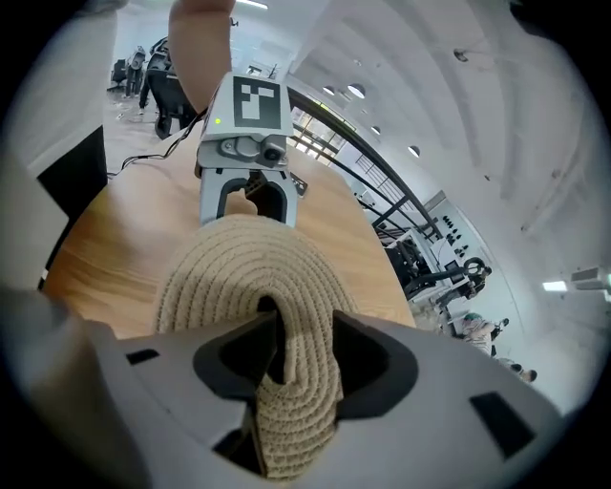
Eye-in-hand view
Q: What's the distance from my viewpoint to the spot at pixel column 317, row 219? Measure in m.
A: 0.386 m
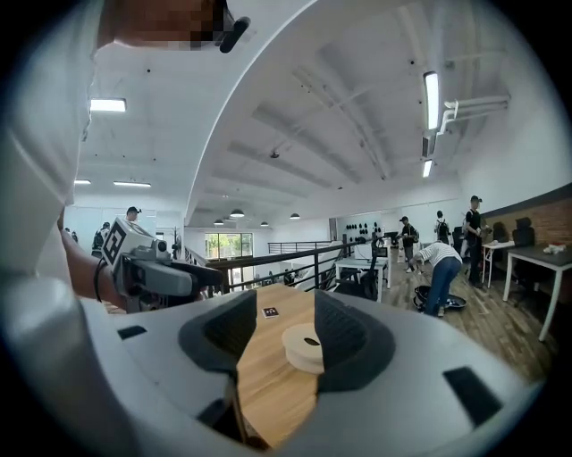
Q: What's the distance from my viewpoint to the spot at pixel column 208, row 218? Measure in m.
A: 6.283 m
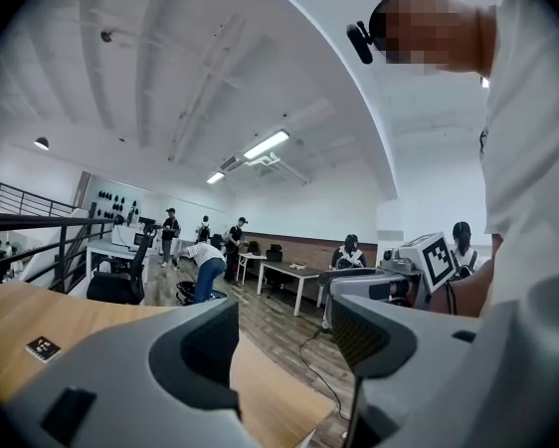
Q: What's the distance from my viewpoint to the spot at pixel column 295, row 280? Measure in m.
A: 3.385 m
